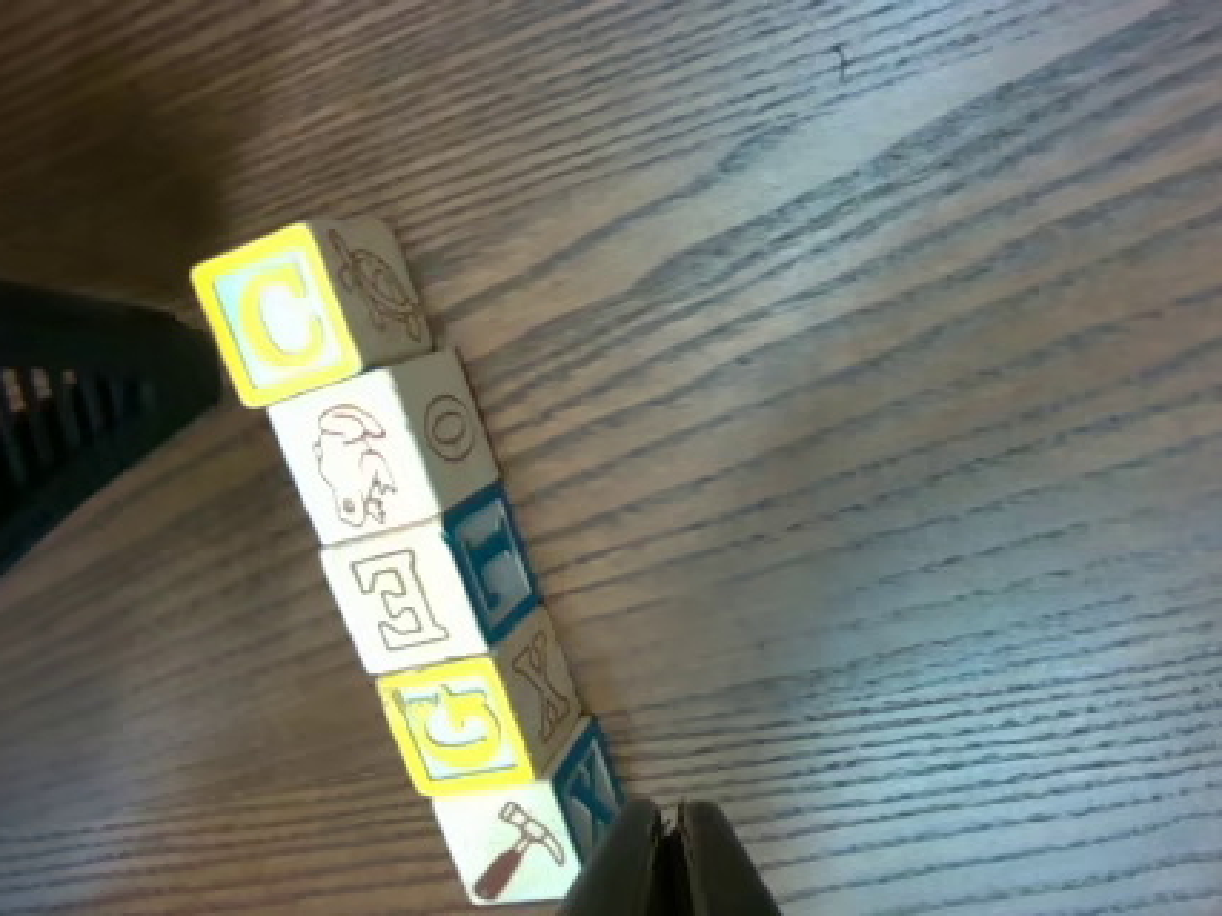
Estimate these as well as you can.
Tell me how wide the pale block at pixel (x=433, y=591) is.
About 40 mm.

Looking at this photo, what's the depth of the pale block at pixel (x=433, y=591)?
About 188 mm.

